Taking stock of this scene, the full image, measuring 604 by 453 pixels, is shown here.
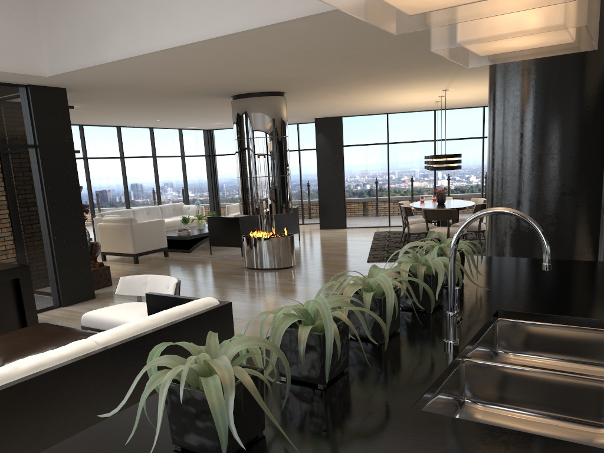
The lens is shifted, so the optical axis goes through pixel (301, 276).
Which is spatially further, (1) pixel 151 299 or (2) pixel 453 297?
(1) pixel 151 299

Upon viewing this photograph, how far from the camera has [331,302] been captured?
56.3 inches

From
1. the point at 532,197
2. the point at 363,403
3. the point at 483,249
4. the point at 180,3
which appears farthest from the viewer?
the point at 483,249

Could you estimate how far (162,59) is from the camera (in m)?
5.22

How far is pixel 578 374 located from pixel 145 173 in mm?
12603

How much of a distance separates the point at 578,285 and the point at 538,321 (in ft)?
1.64

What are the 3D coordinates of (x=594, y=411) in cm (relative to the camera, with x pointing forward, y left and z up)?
(140, -78, -36)

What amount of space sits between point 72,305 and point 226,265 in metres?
2.89

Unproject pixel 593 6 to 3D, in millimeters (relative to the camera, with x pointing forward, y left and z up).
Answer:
(1930, -1081, 1000)

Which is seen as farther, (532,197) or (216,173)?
(216,173)

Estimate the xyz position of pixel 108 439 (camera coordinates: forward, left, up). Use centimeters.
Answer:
(114, 42, -36)

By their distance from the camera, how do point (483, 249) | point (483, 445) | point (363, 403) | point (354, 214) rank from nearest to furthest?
point (483, 445), point (363, 403), point (483, 249), point (354, 214)

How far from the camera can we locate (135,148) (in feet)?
41.0

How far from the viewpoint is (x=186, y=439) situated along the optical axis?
106cm

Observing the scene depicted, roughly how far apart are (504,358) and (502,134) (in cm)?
227

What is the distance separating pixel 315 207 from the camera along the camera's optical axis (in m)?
14.5

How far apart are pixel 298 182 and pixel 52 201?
28.3 feet

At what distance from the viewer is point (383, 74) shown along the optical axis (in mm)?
6802

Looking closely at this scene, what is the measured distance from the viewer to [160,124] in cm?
1209

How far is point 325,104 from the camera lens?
986cm

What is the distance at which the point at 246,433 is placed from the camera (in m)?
1.07

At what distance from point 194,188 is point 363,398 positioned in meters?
13.6

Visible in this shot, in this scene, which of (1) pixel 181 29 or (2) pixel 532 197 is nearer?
(2) pixel 532 197
